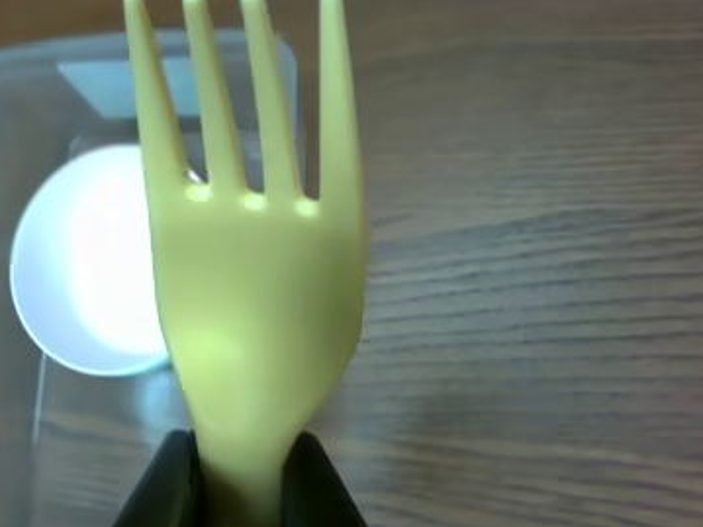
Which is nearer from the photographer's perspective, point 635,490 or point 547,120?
point 635,490

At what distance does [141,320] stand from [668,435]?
26.0 centimetres

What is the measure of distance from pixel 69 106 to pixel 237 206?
0.331 meters

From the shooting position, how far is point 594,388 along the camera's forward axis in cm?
34.3

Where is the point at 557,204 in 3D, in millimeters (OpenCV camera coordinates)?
(106, -32, 360)

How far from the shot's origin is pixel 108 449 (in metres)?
0.362

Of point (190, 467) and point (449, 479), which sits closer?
point (190, 467)

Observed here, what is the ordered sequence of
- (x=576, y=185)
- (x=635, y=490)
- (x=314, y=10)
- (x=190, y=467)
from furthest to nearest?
1. (x=314, y=10)
2. (x=576, y=185)
3. (x=635, y=490)
4. (x=190, y=467)

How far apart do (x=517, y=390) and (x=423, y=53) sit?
196mm

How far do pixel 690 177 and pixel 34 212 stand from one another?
0.342 meters

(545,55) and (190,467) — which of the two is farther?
(545,55)

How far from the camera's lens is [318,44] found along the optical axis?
391mm

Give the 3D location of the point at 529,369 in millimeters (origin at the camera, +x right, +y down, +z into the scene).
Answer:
(88, 54, 348)

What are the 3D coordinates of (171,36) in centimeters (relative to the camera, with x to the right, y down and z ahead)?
(-8.6, -10.9, 29.1)

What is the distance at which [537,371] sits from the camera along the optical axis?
1.139ft

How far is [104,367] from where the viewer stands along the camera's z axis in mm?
303

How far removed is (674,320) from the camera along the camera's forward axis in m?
0.345

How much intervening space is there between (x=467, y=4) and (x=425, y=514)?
0.936 feet

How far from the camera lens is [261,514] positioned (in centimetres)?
8.6

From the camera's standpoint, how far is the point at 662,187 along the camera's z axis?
14.02 inches

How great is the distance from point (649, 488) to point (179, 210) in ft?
1.062

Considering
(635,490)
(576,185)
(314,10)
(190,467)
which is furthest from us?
(314,10)

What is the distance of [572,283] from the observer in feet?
1.157
